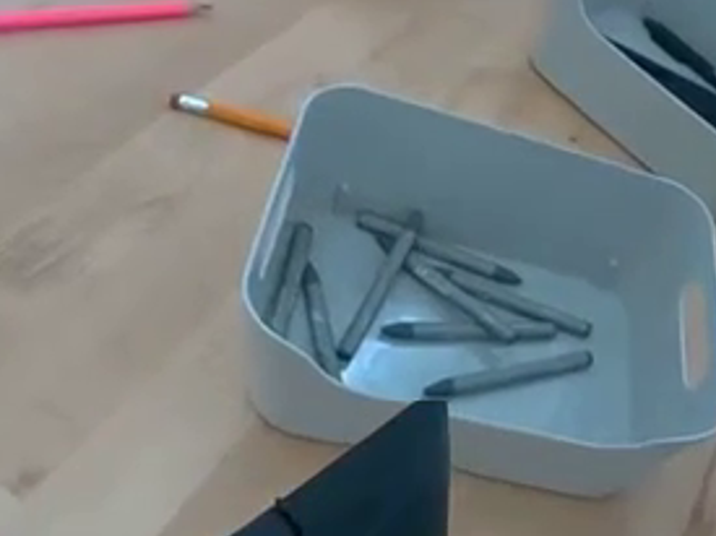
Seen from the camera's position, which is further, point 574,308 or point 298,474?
point 574,308

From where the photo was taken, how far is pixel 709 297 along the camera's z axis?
35.0 centimetres

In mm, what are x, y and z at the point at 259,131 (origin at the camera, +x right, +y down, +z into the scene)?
(-50, -72, 465)

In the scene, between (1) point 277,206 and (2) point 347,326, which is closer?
(1) point 277,206

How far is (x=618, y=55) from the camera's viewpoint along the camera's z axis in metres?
0.479

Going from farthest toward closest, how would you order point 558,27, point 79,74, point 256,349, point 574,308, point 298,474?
point 558,27
point 79,74
point 574,308
point 298,474
point 256,349

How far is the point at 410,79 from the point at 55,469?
29.5cm

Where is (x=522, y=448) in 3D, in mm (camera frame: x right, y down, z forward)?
(66, 73, 333)

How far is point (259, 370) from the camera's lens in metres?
0.334

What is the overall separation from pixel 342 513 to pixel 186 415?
0.299 meters

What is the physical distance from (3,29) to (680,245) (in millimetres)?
359

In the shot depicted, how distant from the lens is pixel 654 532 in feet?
1.192

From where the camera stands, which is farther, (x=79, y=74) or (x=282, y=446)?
(x=79, y=74)

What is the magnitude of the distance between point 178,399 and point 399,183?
0.144m

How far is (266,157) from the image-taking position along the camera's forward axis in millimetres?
456

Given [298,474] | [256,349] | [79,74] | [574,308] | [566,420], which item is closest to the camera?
[256,349]

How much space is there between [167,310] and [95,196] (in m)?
0.071

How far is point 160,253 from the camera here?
40.8 cm

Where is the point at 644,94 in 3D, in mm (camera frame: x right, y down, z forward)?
(168, -102, 477)

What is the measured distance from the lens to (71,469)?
0.342 m

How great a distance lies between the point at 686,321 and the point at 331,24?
287 millimetres

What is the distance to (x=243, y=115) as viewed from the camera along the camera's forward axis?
18.22 inches

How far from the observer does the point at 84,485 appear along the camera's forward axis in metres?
0.340
